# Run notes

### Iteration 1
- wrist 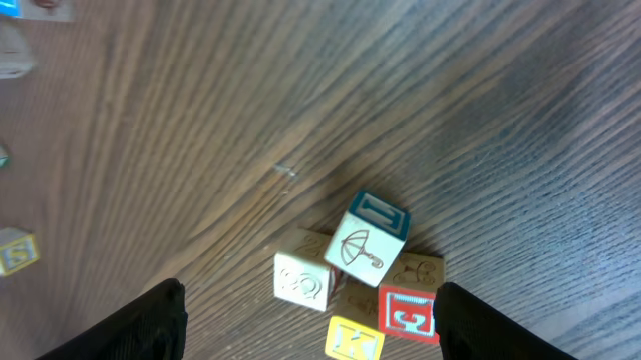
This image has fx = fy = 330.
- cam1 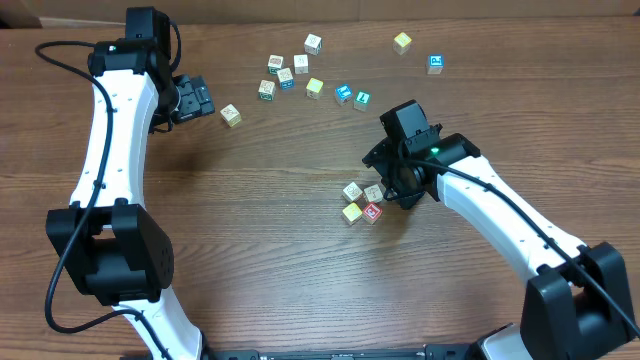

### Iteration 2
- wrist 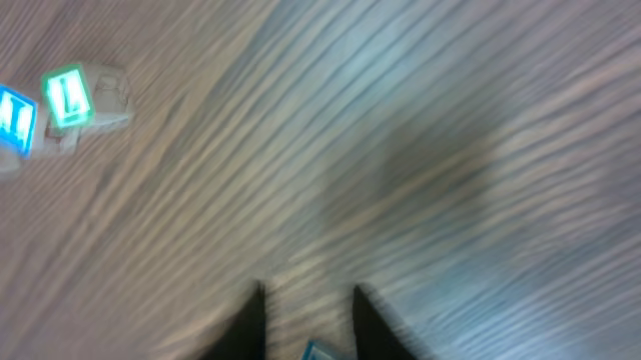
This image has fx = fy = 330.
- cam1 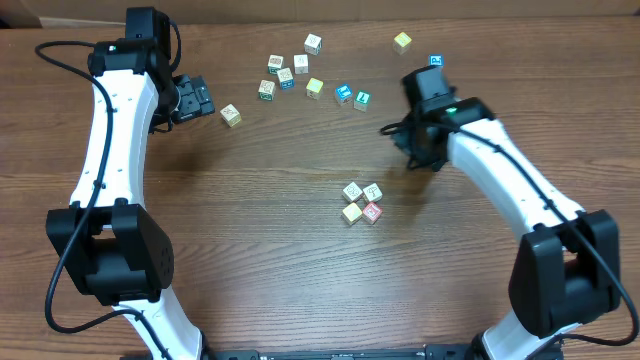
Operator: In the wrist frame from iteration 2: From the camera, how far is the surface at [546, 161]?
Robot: 15.8 centimeters
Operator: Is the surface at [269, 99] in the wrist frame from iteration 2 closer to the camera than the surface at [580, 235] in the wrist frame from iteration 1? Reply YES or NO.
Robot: NO
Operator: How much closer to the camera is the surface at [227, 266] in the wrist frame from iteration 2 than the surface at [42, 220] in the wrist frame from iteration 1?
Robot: 8.6 centimeters
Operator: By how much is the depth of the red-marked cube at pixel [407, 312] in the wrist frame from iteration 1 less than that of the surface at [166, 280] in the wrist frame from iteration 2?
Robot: 7.0 centimeters
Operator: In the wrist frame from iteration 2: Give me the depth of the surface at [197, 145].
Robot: 20.0 centimeters
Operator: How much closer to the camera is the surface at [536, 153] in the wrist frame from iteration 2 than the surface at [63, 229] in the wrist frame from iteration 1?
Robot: 13.1 centimeters
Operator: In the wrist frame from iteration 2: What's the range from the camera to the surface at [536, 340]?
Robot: 17.5 centimeters
